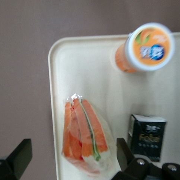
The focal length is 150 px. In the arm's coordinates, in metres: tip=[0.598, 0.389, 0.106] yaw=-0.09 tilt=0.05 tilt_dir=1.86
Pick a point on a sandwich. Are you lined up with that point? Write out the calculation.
Sandwich: at (84, 140)
Going straight down, the gripper lands at: (77, 131)
Error right in the image ≈ 0.010 m
Error up in the image ≈ -0.006 m
Image right, in the arm's axes = (cos(yaw), sin(yaw)) = (cos(-0.09), sin(-0.09)) = (0.996, -0.090)
Image up, in the arm's axes = (-sin(yaw), cos(yaw)) = (0.090, 0.996)
Move = error right · image right + error up · image up = 0.010 · (0.996, -0.090) + (-0.006) · (0.090, 0.996) = (0.009, -0.007) m
Goal = tip + move = (0.598, 0.389) + (0.009, -0.007) = (0.607, 0.382) m
Distance to move = √(0.009² + (-0.007)²) = 0.011 m
Lined up (within 0.02 m)? 0.011 < 0.02, so yes
